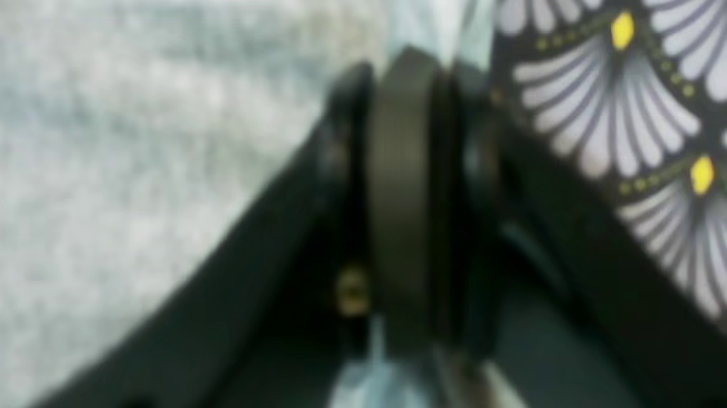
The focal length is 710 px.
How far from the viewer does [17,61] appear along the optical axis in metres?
0.119

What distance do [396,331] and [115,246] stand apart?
53 mm

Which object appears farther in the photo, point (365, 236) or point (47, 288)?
point (47, 288)

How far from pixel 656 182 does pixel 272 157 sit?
0.067 meters

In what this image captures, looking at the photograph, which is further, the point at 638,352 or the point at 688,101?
the point at 688,101

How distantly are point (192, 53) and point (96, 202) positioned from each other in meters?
0.031

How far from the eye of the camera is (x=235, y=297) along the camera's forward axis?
0.073 m

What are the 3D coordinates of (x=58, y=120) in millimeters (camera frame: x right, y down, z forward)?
(-49, -14, 121)

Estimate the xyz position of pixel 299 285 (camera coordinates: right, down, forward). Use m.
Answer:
(-0.007, 0.009, 0.081)

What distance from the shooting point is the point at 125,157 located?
0.396 ft

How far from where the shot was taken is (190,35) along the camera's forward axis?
0.375 ft

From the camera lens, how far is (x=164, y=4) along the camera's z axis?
0.374 feet

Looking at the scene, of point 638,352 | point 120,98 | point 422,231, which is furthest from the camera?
point 120,98

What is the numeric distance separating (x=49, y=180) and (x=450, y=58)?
70 mm

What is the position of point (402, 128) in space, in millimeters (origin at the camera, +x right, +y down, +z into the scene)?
(5, -10, 93)

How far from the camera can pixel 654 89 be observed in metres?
0.122

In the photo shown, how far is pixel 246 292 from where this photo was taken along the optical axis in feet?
0.243

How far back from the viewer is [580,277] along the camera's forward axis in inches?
2.84

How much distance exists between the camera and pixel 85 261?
124 mm

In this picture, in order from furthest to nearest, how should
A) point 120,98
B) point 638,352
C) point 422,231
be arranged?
point 120,98
point 422,231
point 638,352

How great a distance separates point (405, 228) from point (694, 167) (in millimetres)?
62

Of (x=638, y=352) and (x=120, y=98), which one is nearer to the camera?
(x=638, y=352)
